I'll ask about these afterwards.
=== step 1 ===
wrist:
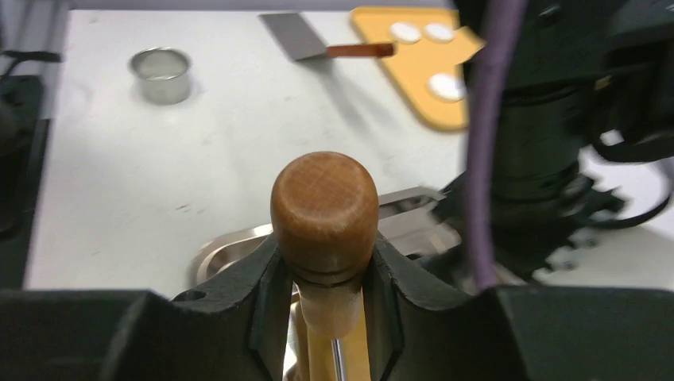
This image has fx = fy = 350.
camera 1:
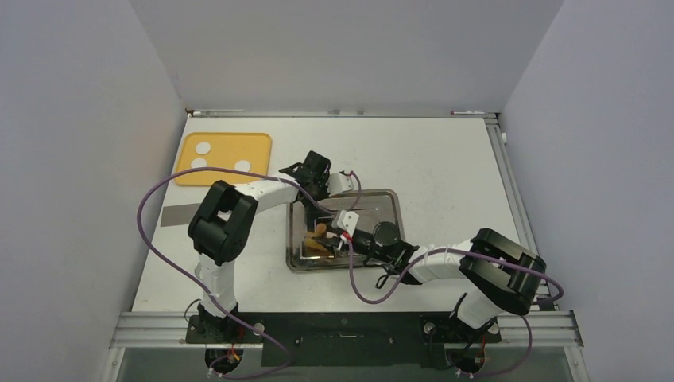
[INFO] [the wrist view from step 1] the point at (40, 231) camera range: 268 mm
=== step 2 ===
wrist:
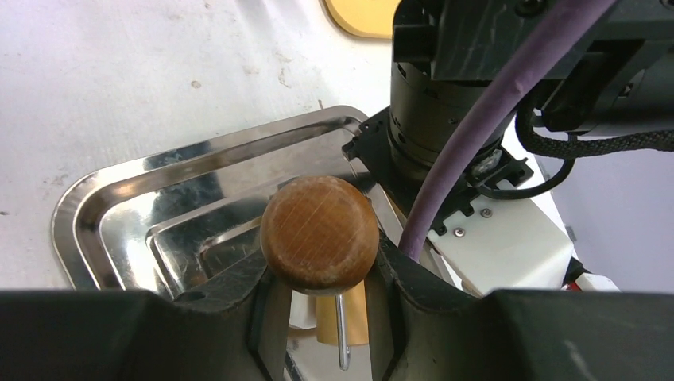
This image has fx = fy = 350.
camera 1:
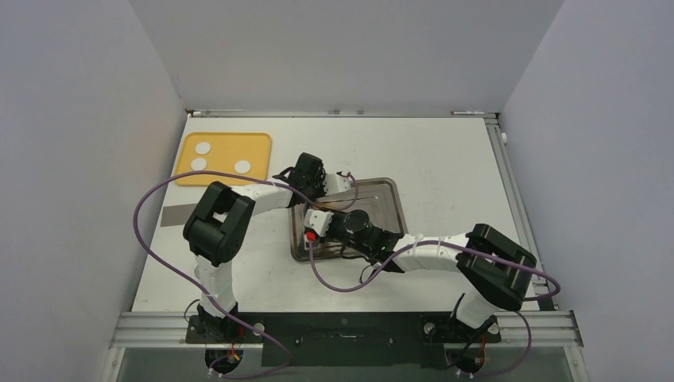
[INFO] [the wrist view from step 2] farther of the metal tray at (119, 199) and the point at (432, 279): the metal tray at (119, 199)
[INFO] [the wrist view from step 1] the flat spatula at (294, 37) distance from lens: 516 mm
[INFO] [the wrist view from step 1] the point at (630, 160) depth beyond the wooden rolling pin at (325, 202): 72 mm
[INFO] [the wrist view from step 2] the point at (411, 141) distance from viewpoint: 165 mm
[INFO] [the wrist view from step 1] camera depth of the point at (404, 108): 453 mm
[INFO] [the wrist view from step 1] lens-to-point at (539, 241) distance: 203 mm
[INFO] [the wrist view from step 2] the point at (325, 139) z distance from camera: 309 mm
